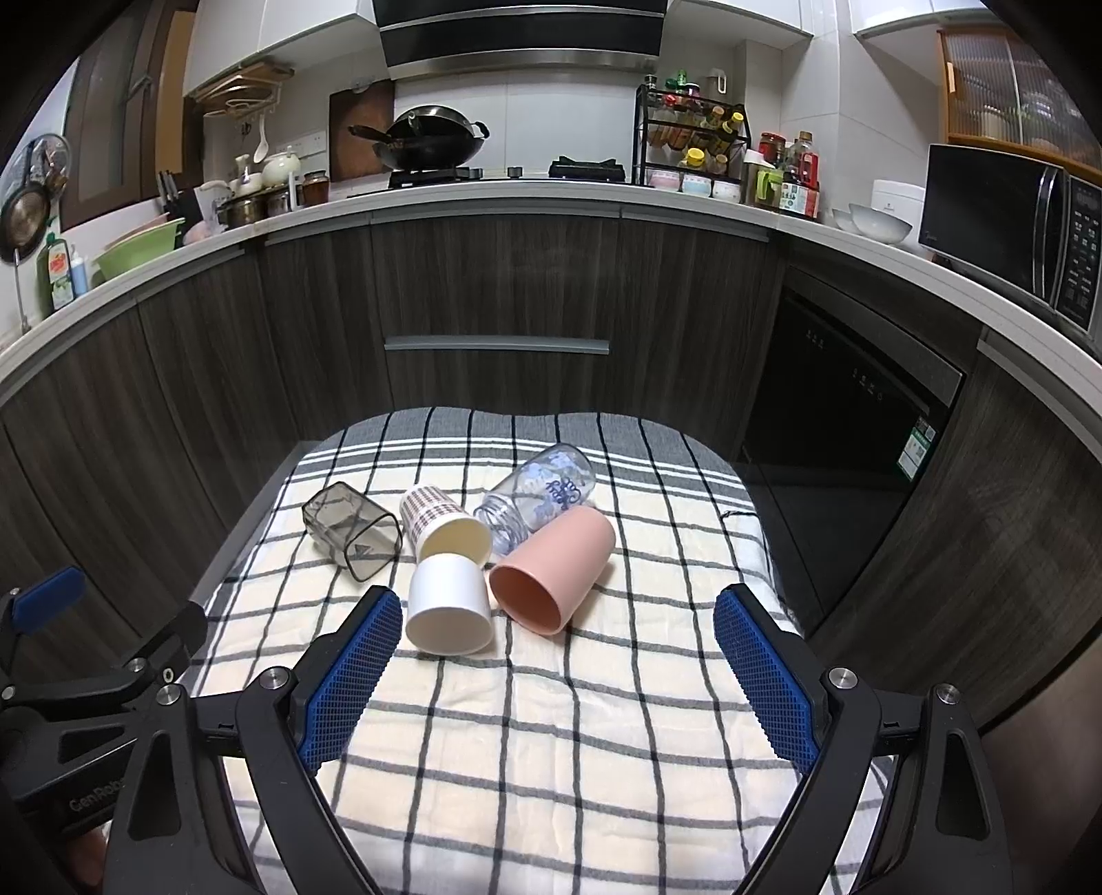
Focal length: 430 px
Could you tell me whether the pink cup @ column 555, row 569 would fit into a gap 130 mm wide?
yes

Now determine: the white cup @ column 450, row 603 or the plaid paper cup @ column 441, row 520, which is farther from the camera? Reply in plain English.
Comparing how far the white cup @ column 450, row 603 and the plaid paper cup @ column 441, row 520 are from the camera, the farther is the plaid paper cup.

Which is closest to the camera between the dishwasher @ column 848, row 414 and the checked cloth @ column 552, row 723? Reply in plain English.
The nearer to the camera, of the dishwasher @ column 848, row 414 and the checked cloth @ column 552, row 723, is the checked cloth.

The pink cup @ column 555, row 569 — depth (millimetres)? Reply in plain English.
The pink cup @ column 555, row 569 has a depth from the camera of 315 mm.

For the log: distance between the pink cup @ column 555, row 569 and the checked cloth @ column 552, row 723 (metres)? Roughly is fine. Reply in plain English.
The distance separating the pink cup @ column 555, row 569 and the checked cloth @ column 552, row 723 is roughly 0.12 m.

